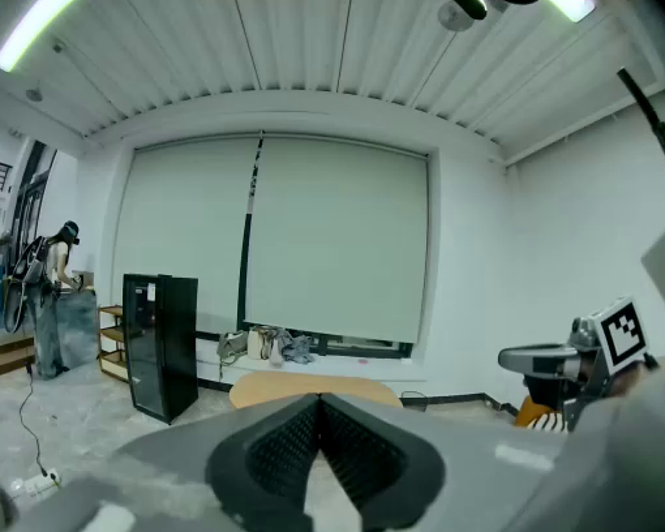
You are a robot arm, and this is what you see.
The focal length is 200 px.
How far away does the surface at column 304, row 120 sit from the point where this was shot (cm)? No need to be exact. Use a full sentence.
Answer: Seen from the camera, the surface at column 304, row 120 lies at a depth of 163 cm.
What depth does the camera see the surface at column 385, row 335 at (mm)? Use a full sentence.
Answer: Relative to the camera, the surface at column 385, row 335 sits at a depth of 1735 mm.
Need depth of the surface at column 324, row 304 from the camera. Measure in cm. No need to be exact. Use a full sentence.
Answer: From the lens, the surface at column 324, row 304 is about 175 cm away.
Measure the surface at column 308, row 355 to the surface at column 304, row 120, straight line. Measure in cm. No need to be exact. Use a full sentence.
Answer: The estimated distance from the surface at column 304, row 120 to the surface at column 308, row 355 is 213 cm.
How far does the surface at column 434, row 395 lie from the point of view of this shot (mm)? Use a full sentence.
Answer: The camera is separated from the surface at column 434, row 395 by 1566 mm.
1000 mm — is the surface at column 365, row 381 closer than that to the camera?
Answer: no
